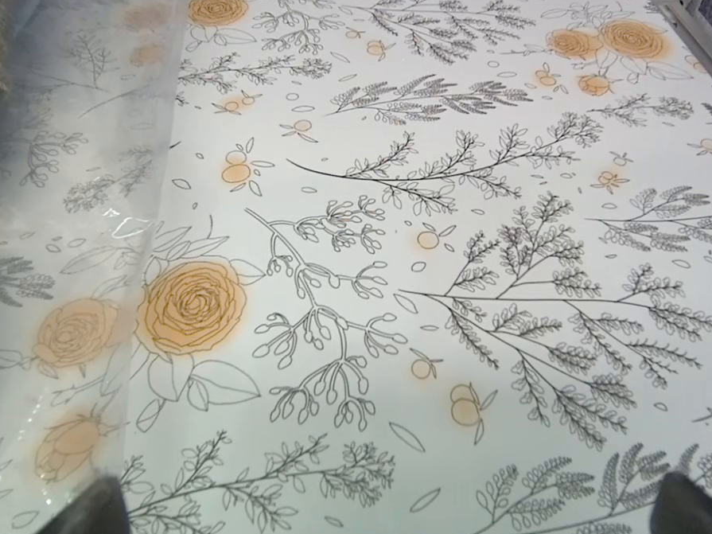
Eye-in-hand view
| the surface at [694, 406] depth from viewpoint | 19 centimetres |
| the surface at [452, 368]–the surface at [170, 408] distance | 10 centimetres |
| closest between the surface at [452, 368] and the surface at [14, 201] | the surface at [452, 368] |
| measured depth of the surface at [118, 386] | 19 centimetres |
